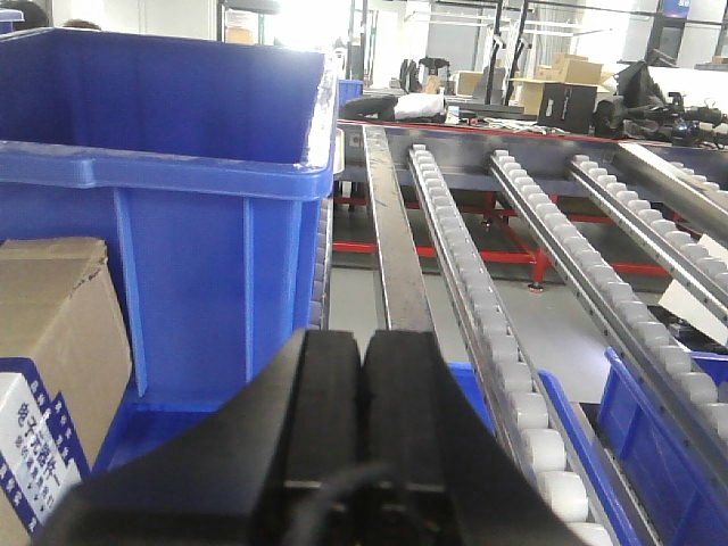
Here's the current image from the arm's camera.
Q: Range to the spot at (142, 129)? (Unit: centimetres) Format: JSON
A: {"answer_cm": 70.7}
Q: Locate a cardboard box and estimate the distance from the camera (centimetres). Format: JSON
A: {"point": [50, 330], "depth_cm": 25.8}
